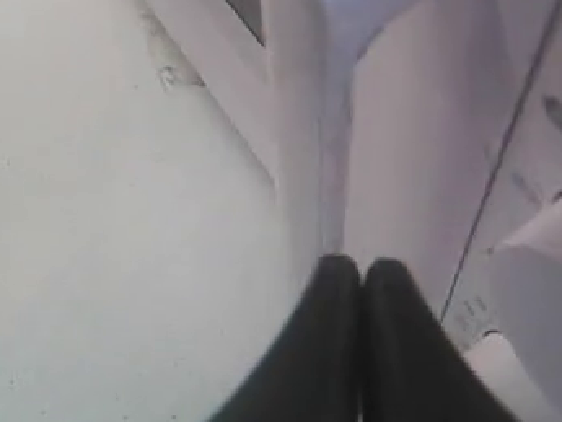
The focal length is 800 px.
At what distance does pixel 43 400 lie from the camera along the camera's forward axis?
32.4 centimetres

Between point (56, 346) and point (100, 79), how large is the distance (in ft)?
0.429

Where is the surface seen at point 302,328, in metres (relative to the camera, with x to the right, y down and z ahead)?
(0.003, 0.013, 0.094)

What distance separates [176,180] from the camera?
14.43 inches

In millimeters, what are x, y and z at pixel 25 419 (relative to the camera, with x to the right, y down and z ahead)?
(-93, 75, 321)

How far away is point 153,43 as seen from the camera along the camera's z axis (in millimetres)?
405

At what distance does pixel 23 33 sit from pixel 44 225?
0.368 feet

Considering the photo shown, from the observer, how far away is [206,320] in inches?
13.17

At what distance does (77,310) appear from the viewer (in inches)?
13.40

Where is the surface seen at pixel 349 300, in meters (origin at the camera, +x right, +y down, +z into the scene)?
(0.008, 0.011, 0.099)

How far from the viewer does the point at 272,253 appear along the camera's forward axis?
1.136 ft

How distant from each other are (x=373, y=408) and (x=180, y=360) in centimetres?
25.0

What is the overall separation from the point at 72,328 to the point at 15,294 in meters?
0.029

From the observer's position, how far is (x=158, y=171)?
0.369m

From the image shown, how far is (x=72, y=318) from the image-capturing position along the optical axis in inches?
13.33

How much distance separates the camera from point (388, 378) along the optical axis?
8.5cm

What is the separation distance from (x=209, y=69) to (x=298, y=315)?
0.298 meters
